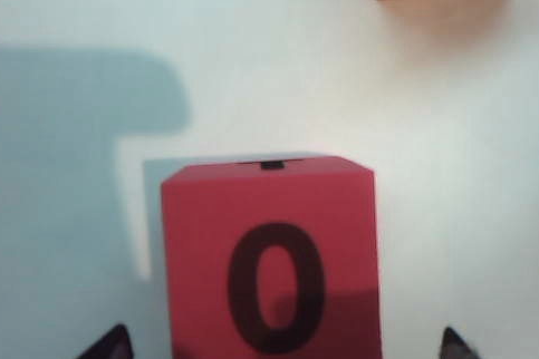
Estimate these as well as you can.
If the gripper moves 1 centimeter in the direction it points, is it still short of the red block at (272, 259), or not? Yes.
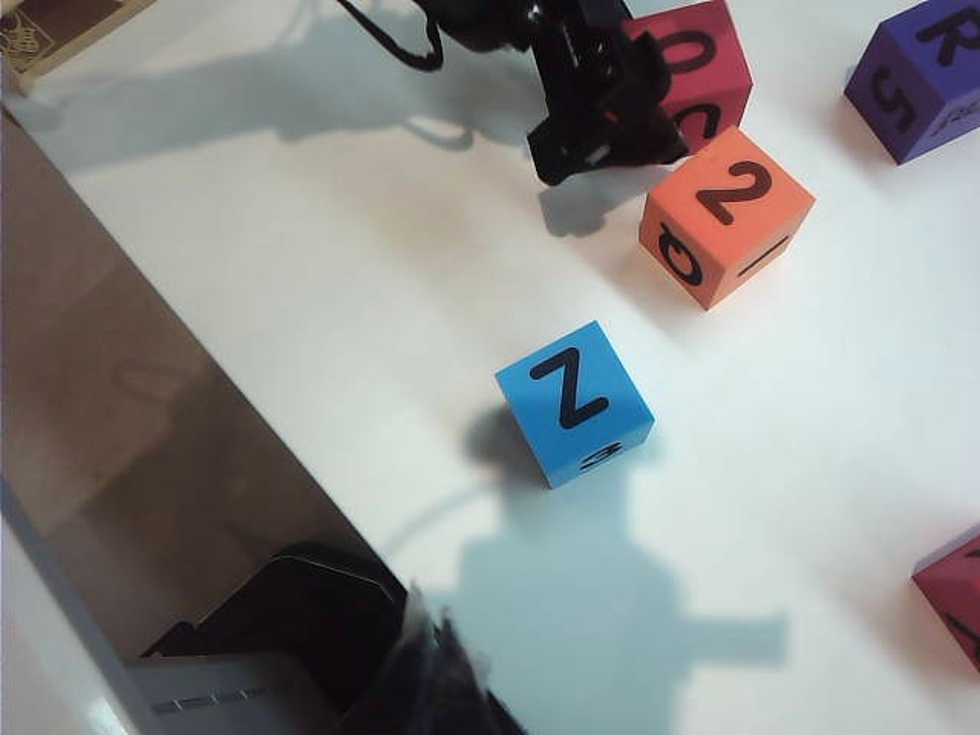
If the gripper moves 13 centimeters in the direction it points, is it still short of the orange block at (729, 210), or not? Yes.
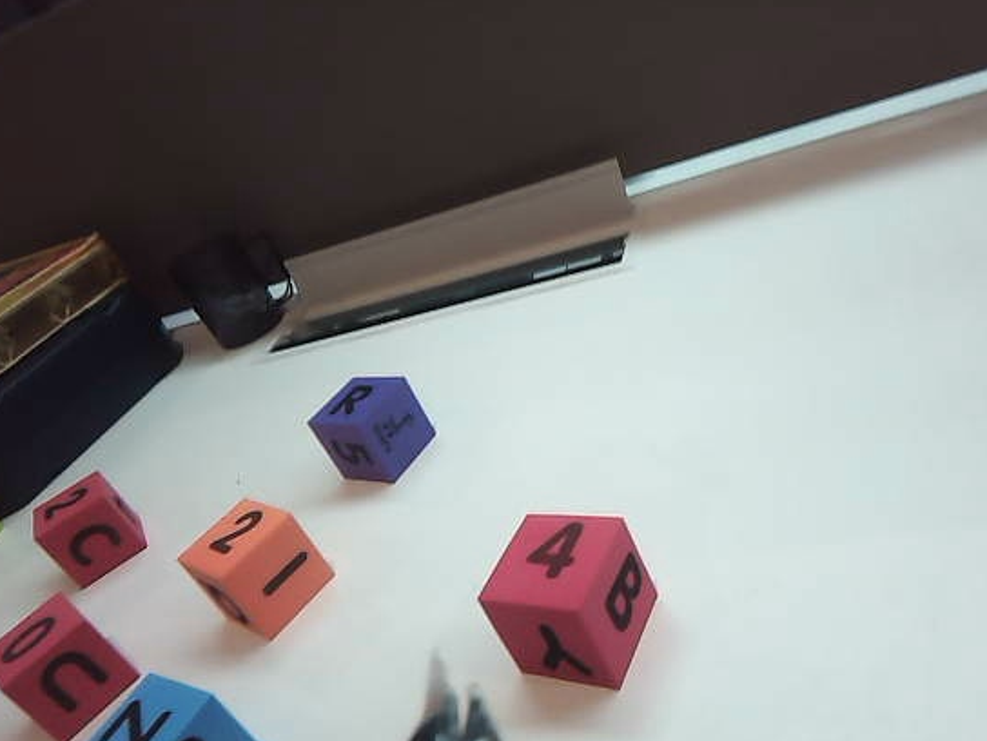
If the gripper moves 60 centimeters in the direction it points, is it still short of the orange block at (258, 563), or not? No.
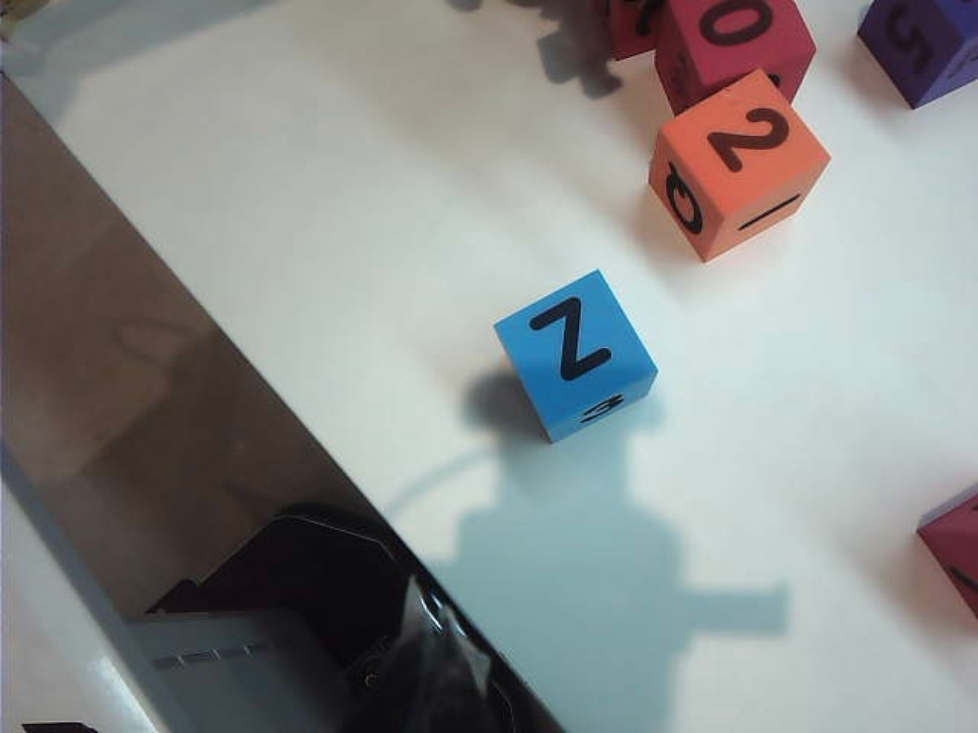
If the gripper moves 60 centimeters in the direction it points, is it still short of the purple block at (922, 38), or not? No.
